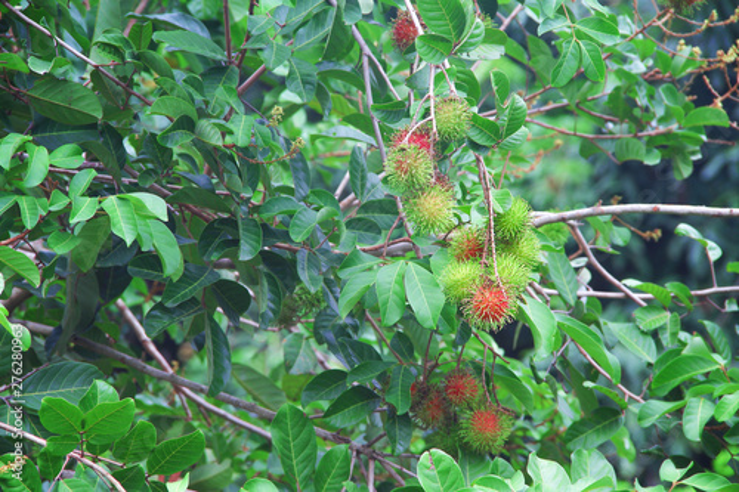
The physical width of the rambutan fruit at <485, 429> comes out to 5.4 cm.
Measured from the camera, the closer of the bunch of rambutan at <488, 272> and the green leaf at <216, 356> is the bunch of rambutan.
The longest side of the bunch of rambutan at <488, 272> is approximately 12.9 cm.
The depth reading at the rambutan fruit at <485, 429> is 101.6 cm.
